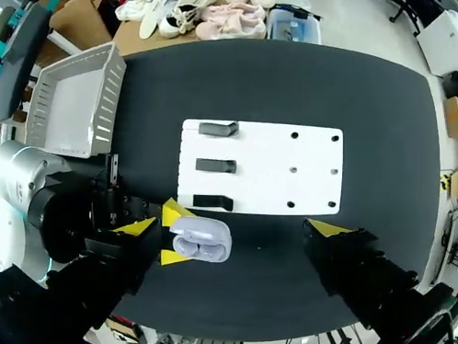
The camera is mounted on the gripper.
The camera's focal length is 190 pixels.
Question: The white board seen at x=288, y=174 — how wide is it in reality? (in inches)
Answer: 6.3 inches.

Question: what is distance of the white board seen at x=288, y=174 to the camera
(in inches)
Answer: 12.8 inches.

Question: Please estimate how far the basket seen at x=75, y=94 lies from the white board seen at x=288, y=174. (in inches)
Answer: 22.3 inches.

